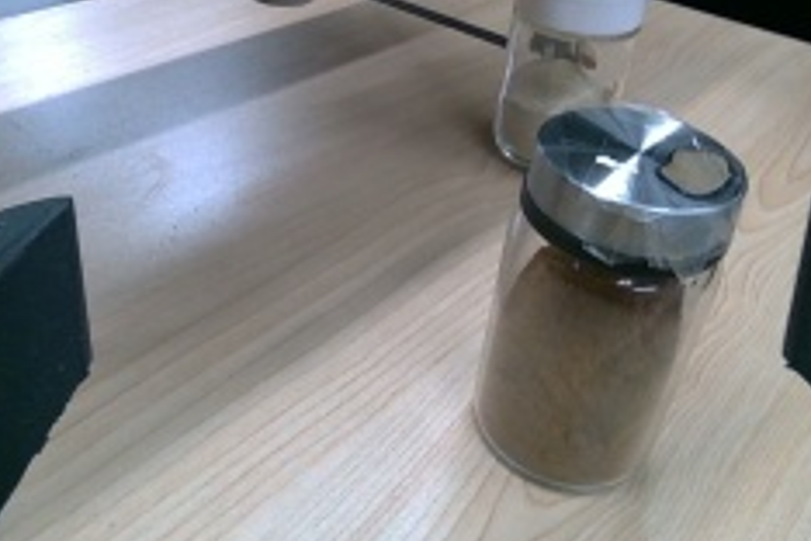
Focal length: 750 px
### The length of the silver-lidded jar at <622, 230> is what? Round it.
0.14 m

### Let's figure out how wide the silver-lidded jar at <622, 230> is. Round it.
0.06 m

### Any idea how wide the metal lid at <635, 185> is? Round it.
0.06 m

